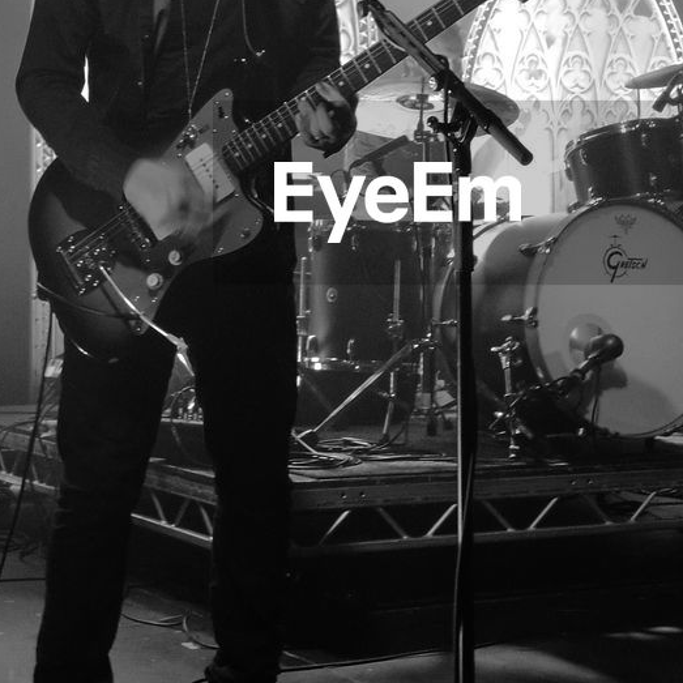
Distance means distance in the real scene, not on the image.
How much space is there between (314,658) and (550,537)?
1151mm

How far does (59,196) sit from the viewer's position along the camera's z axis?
2900mm

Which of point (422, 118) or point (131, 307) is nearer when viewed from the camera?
point (131, 307)

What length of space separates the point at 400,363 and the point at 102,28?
346cm

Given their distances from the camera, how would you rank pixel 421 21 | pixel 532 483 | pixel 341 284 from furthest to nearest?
pixel 341 284, pixel 532 483, pixel 421 21

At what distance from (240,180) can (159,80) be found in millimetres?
260

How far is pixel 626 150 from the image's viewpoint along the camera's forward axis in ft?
20.6

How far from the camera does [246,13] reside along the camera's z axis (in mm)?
3000

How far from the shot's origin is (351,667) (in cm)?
429

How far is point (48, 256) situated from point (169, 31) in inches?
18.5

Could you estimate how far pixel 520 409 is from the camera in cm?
532

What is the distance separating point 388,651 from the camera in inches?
178

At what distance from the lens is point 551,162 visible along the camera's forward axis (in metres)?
10.1

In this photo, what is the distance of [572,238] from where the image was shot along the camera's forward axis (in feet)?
17.8

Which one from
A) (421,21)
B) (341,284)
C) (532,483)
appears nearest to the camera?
(421,21)

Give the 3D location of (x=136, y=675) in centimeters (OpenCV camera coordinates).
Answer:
(-51, 83, 416)

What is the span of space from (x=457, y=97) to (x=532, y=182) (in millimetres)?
8038

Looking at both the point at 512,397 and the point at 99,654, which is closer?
the point at 99,654

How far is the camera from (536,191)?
1022 centimetres

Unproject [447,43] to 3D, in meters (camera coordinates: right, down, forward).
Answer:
(0.48, -1.35, 7.22)

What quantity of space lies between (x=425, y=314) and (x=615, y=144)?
1067 mm

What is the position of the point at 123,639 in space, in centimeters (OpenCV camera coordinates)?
(-60, 82, 462)
